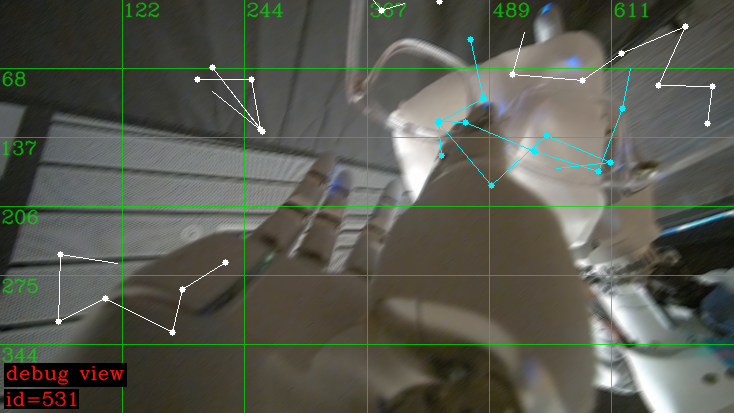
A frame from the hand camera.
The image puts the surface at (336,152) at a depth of 0.84 m.
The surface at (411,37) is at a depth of 0.55 m.
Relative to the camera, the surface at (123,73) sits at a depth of 0.53 m.
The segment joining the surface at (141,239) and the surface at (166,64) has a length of 0.95 m.
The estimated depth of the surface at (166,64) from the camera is 0.52 m.
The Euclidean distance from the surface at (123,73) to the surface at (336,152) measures 0.51 m.
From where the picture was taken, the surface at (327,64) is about 0.57 m away.
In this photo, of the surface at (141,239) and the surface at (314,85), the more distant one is the surface at (141,239).
